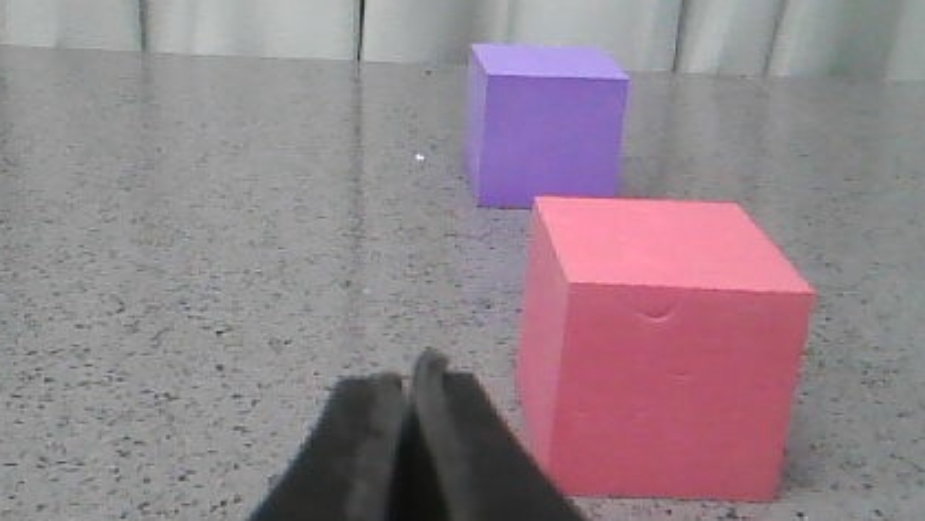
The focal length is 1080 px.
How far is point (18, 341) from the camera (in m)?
0.341
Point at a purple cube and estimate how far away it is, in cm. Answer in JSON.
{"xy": [546, 102], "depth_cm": 45.6}
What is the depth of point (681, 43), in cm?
73.6
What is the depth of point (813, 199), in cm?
50.3
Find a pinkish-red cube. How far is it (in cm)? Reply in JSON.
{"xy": [663, 327], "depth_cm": 26.1}
